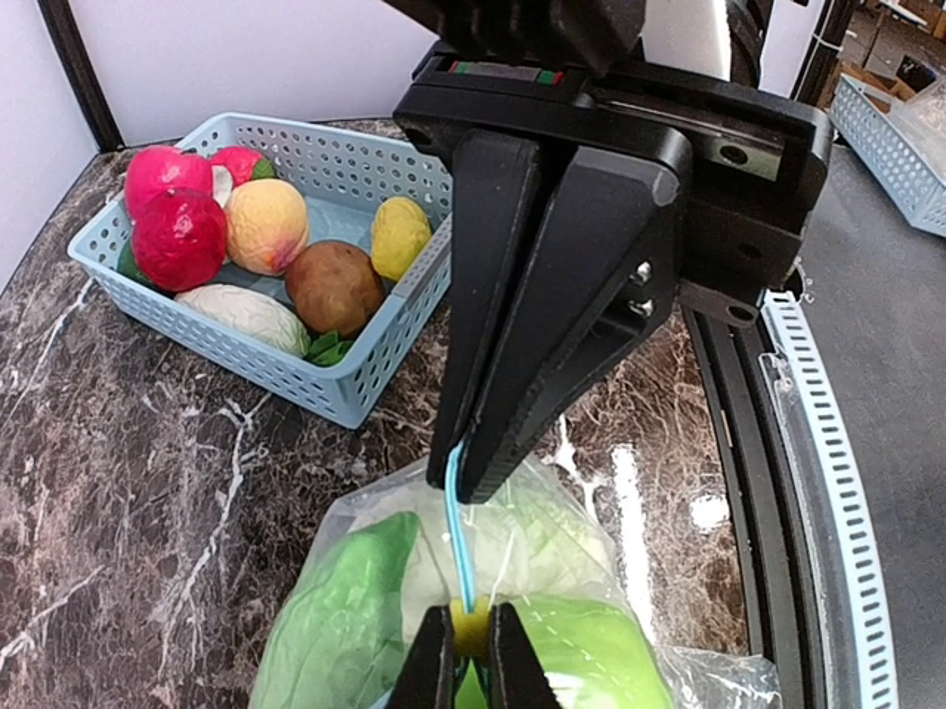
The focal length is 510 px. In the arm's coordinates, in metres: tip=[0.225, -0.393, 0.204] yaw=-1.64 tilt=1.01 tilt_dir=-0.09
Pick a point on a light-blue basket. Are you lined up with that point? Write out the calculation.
Light-blue basket: pixel (346, 170)
Going straight down, the gripper lands at: (472, 625)
Offset right in the image ≈ -0.096 m
Offset up in the image ≈ 0.363 m
Image right, in the arm's axes = (cos(yaw), sin(yaw)) = (cos(-1.64), sin(-1.64)) = (-0.069, -0.998)
Image up, in the arm's axes = (-sin(yaw), cos(yaw)) = (0.998, -0.069)
Move = offset right * image right + offset up * image up = -0.096 * (-0.069, -0.998) + 0.363 * (0.998, -0.069) = (0.369, 0.071) m
Target = tip + move = (0.225, -0.393) + (0.369, 0.071) = (0.594, -0.322) m
Length of the move = sqrt(0.369^2 + 0.071^2) = 0.376 m
Lined up (within 0.02 m)? 0.376 >= 0.02, so no
